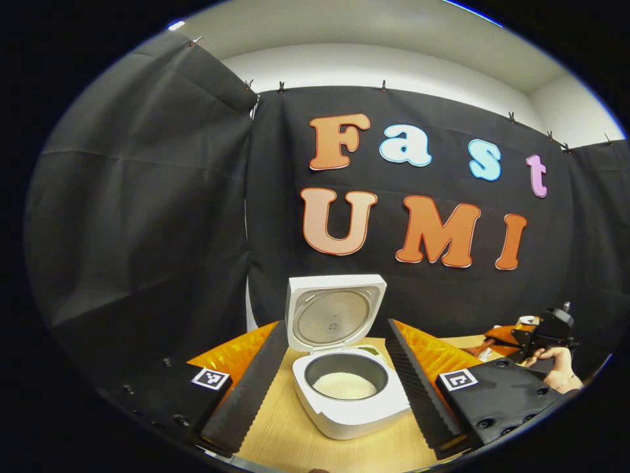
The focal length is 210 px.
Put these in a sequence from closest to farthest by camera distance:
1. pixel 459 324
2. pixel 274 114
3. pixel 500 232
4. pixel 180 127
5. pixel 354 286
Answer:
1. pixel 354 286
2. pixel 180 127
3. pixel 500 232
4. pixel 459 324
5. pixel 274 114

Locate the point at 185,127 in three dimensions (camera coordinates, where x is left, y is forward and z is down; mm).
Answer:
(461, 527, -421)

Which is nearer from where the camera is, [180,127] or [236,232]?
[180,127]

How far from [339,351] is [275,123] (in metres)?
1.12

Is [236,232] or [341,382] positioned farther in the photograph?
[236,232]

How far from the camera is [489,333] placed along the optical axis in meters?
0.26

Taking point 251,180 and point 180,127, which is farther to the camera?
point 251,180

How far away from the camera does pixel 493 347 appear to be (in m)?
0.24

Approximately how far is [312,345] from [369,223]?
0.58 meters

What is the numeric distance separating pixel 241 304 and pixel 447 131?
137.4 centimetres

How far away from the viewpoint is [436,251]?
0.78 m

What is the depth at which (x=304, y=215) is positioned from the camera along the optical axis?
92.7 cm

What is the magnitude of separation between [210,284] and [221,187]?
44.0cm

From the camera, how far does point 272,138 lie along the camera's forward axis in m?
0.92

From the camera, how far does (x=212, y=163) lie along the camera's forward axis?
2.324ft

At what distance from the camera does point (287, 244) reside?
3.186ft

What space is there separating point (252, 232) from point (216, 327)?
524 millimetres

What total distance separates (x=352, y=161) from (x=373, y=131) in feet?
0.67

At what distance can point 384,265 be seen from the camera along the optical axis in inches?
33.52

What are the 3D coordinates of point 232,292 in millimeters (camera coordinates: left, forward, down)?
(383, 882, 287)

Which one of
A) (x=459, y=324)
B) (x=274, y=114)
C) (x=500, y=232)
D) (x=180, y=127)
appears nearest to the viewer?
(x=180, y=127)

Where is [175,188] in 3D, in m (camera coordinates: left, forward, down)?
(0.456, 0.555, -0.175)

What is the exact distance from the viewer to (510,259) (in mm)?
680
